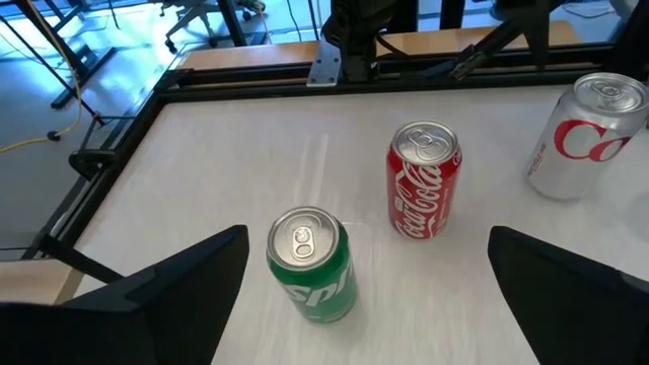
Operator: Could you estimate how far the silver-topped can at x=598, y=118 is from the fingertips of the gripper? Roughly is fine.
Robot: The distance separating the silver-topped can at x=598, y=118 from the fingertips is 28 centimetres.
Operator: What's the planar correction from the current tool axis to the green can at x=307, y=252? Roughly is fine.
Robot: Lining up the fingers on the green can at x=307, y=252 means moving them 2 centimetres to the left and 7 centimetres down.
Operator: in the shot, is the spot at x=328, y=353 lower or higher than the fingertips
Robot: In the shot, the spot at x=328, y=353 appears lower than the fingertips.
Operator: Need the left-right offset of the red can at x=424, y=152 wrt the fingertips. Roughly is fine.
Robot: I need to move sideways to line up with the red can at x=424, y=152, and the move is 7 centimetres to the right.
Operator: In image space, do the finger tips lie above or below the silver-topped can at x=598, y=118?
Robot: The finger tips appear below the silver-topped can at x=598, y=118 in the frame.
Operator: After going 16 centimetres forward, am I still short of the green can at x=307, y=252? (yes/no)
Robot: No
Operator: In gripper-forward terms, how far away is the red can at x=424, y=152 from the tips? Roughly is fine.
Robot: The forward offset of the red can at x=424, y=152 from the gripper's fingertips along the gripper's axis is 17 centimetres.
